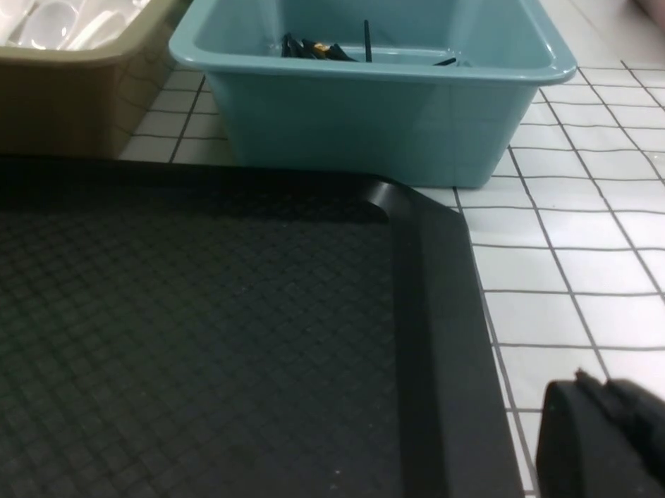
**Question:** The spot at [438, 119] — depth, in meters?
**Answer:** 0.372

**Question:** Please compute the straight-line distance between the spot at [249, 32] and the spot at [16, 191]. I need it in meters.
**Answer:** 0.221

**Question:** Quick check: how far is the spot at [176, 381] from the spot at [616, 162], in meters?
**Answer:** 0.340

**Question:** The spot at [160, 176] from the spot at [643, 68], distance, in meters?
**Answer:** 0.454

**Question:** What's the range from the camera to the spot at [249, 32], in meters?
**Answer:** 0.521

